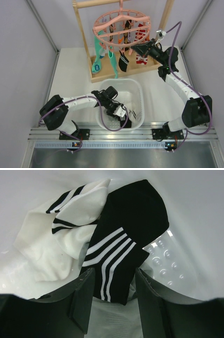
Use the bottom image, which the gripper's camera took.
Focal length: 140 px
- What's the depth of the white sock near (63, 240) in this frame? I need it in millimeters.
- 165 mm
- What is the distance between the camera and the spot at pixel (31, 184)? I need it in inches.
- 6.7 in
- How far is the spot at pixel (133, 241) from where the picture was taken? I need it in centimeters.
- 15.6 cm
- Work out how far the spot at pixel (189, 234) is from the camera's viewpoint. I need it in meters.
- 0.169 m
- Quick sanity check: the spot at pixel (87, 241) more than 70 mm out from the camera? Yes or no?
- yes
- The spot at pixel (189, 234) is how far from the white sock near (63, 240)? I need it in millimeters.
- 156 mm
